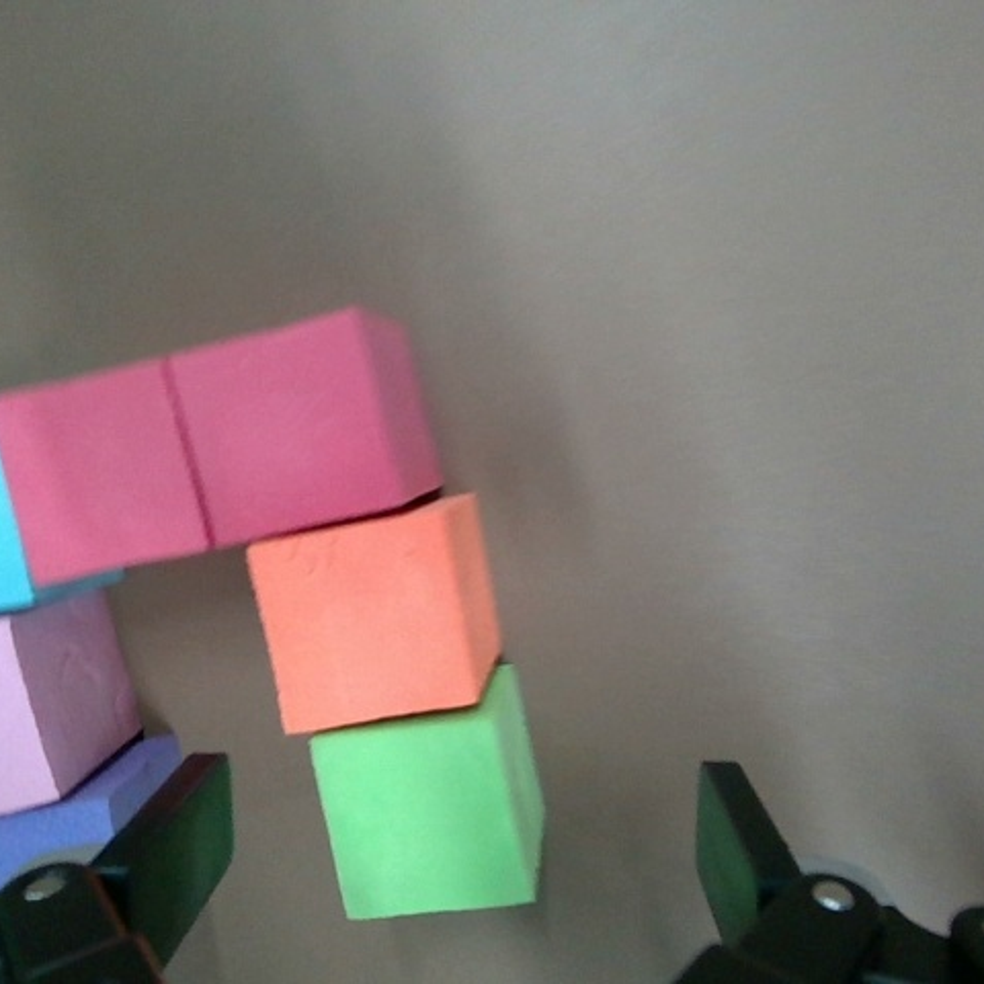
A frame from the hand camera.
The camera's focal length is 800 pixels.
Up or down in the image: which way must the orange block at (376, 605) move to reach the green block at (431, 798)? Down.
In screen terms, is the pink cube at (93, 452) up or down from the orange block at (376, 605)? Up.
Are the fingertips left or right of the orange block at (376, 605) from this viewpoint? Right.
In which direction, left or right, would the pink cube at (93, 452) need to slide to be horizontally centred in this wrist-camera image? Right.
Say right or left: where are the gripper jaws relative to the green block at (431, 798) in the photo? Right.
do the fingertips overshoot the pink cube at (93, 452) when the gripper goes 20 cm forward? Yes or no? Yes.
